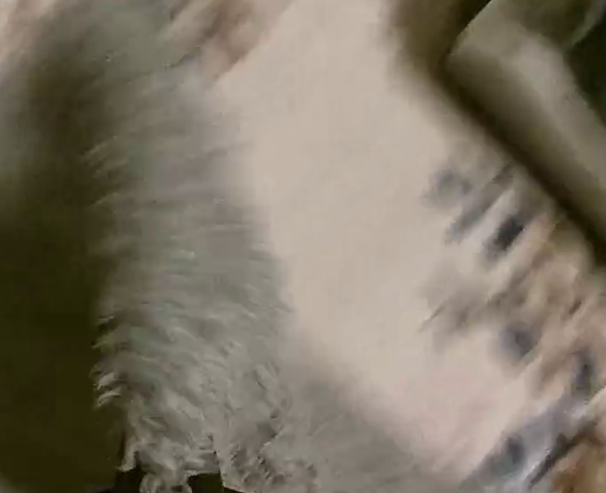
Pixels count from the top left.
Estimate how far pixel 418,266 lies from pixel 511,264 in the physical scene.
[A] 3.8cm
[B] 8.2cm
[C] 17.9cm
Answer:
B
Who's closer to the camera, pixel 305,332 or pixel 511,264?
[A] pixel 305,332
[B] pixel 511,264
Answer:
A
Find the depth of pixel 230,20.
[A] 305.2cm
[B] 141.8cm
[C] 65.8cm
[D] 30.6cm
Answer:
D
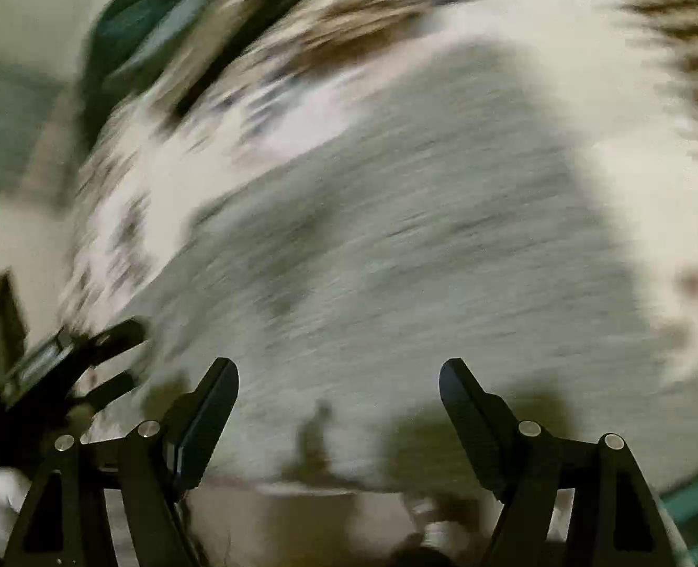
Estimate how far pixel 278,58 lies from pixel 449,71 in the physical scene.
[A] 23.0cm
[B] 10.7cm
[C] 15.7cm
Answer:
A
Who's closer to the camera, pixel 202,81 or pixel 512,64?
[A] pixel 202,81
[B] pixel 512,64
Answer:
B
Find the depth of pixel 278,58.
[A] 53.0cm
[B] 31.2cm
Answer:
B
